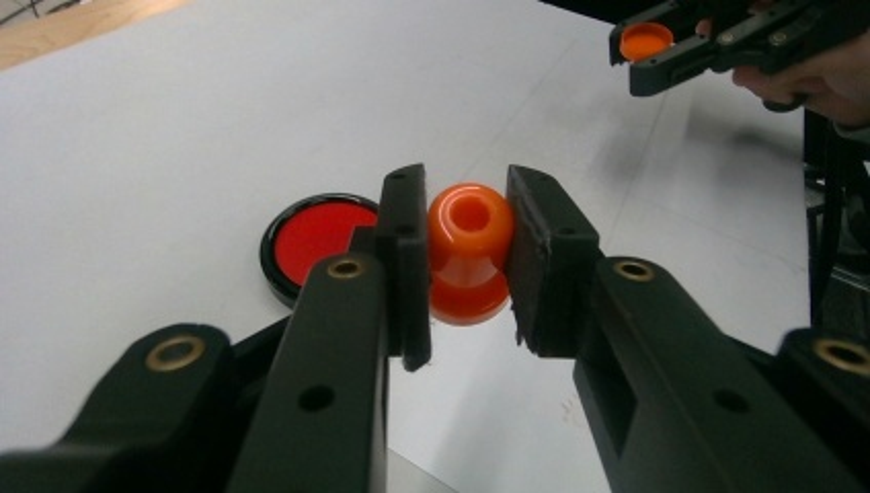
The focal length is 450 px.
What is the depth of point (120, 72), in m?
0.30
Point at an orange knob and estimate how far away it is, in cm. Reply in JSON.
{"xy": [468, 210], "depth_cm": 10.0}
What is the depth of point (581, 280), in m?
0.08
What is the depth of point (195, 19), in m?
0.35
